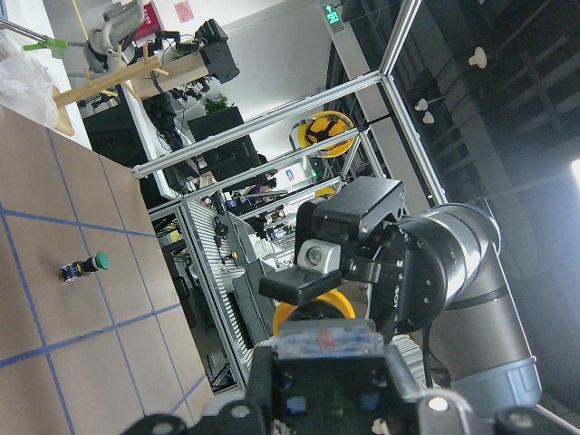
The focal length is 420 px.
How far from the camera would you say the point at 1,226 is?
2.243ft

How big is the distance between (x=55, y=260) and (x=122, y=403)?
0.310m

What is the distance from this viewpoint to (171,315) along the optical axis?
1270 mm

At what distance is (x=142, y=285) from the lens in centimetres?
114.7

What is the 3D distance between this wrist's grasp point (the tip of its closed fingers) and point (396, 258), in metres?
0.104

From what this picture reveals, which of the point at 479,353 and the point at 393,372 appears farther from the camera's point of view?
the point at 479,353

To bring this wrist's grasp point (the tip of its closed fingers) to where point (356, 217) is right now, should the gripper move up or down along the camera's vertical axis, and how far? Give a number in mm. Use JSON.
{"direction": "up", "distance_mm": 59}

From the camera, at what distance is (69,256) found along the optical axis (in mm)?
849

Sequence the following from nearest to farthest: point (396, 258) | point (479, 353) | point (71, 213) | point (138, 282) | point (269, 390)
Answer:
point (269, 390) < point (396, 258) < point (479, 353) < point (71, 213) < point (138, 282)

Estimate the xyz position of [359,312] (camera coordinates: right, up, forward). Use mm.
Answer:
(34, -48, 216)

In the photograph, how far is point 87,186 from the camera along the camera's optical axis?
3.456 feet

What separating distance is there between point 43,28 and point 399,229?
4.958 ft

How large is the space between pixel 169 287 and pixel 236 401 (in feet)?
4.244

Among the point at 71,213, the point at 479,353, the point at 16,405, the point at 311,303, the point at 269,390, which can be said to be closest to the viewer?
the point at 269,390

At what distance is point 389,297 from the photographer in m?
0.242

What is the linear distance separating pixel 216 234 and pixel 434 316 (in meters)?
2.291

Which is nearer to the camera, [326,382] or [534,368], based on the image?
[326,382]

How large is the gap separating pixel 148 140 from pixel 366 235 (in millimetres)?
2088

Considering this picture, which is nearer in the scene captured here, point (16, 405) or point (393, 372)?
point (393, 372)

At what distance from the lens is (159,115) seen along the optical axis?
2.270 meters

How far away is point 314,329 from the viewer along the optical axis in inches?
5.65

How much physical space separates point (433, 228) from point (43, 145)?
3.001ft

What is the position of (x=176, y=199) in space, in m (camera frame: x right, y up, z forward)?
(-0.580, 0.097, 2.097)

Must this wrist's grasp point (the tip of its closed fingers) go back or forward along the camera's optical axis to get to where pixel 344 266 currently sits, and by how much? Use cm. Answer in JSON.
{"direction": "forward", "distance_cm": 3.9}

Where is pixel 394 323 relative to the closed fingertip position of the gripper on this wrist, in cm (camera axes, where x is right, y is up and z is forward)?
(4.6, -0.2, 8.1)

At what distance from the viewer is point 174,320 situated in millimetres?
1281

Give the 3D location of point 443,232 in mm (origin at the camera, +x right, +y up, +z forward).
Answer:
(106, -9, 296)
